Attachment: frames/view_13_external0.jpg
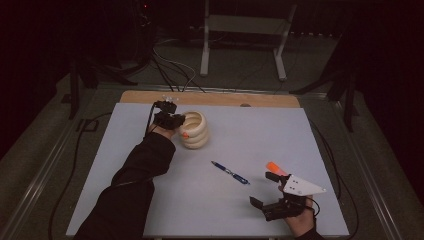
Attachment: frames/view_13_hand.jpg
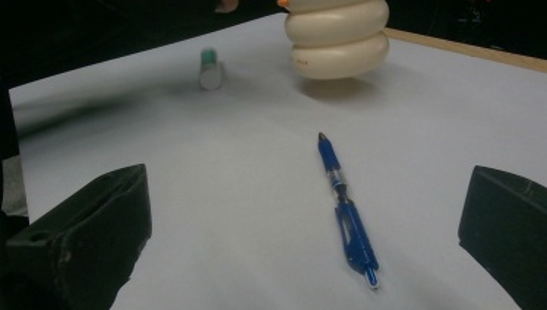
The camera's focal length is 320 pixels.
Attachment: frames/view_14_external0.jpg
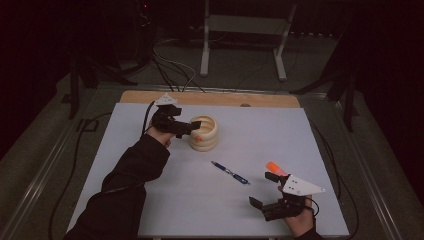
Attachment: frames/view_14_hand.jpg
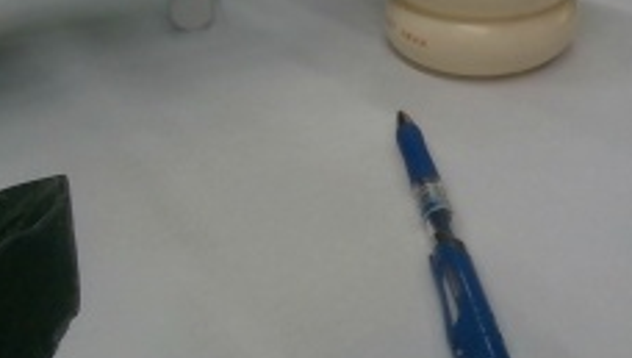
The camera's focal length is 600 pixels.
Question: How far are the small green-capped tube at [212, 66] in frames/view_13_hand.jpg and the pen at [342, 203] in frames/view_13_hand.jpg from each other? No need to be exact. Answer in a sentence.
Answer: The small green-capped tube at [212, 66] in frames/view_13_hand.jpg and the pen at [342, 203] in frames/view_13_hand.jpg sit about 10 in from each other.

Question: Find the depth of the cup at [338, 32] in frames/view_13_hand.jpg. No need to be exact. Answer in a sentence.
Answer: The camera depth at the cup at [338, 32] in frames/view_13_hand.jpg is 11 in.

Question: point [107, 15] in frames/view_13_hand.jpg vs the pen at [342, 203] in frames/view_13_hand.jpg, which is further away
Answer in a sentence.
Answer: Checking point [107, 15] in frames/view_13_hand.jpg against the pen at [342, 203] in frames/view_13_hand.jpg, the farther from the camera turns out to be point [107, 15] in frames/view_13_hand.jpg.

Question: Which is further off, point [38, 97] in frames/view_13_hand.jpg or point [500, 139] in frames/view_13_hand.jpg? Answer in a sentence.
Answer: Of the two, point [38, 97] in frames/view_13_hand.jpg and point [500, 139] in frames/view_13_hand.jpg, the farther is point [38, 97] in frames/view_13_hand.jpg.

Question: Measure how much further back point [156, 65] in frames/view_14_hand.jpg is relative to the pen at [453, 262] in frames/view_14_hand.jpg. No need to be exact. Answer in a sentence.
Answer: Relative to the pen at [453, 262] in frames/view_14_hand.jpg, point [156, 65] in frames/view_14_hand.jpg is further back by 6 in.

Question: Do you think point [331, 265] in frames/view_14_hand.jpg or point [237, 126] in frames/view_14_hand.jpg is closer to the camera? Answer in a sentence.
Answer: Out of point [331, 265] in frames/view_14_hand.jpg and point [237, 126] in frames/view_14_hand.jpg, closest to the camera is point [331, 265] in frames/view_14_hand.jpg.

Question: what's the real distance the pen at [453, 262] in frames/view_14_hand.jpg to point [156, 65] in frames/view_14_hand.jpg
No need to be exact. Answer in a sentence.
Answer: The pen at [453, 262] in frames/view_14_hand.jpg and point [156, 65] in frames/view_14_hand.jpg sit about 9 in from each other.

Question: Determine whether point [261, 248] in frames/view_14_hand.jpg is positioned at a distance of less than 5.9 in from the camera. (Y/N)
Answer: N

